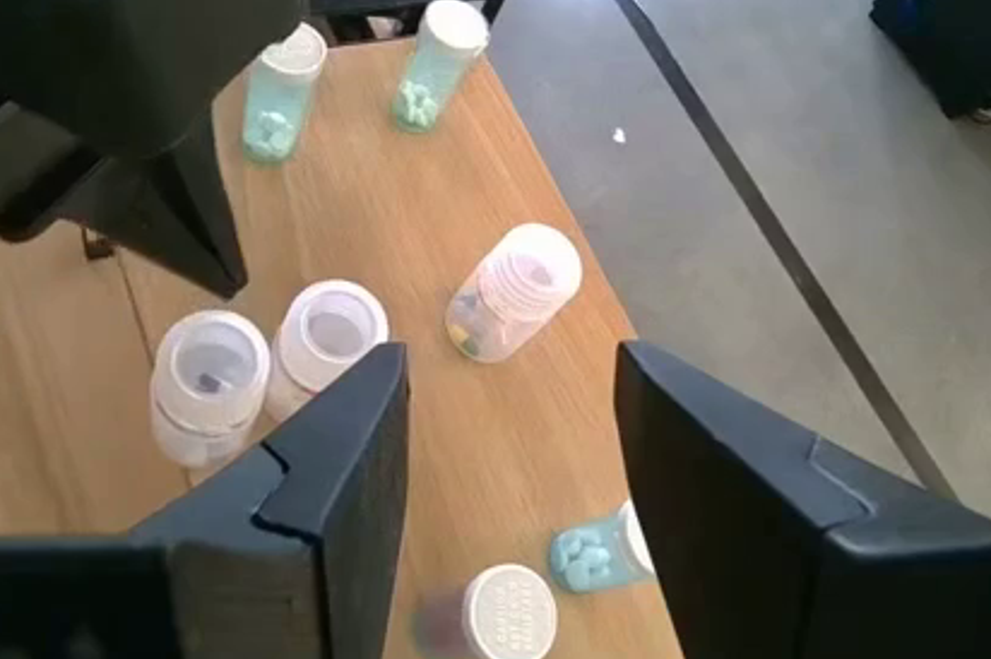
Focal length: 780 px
If a robot wrongly reported which side of the white cap at (508, 600) the white bottle at (212, 354) is on, what did it report, left or right?
right

If the camera were centred on the light blue bottle at (287, 66) and should pan to centre the white cap at (508, 600), which pan direction would be an error, left or right?
left

Is 'go left' good advice for getting the gripper to the white bottle at (212, 354), judging by the camera view?
yes

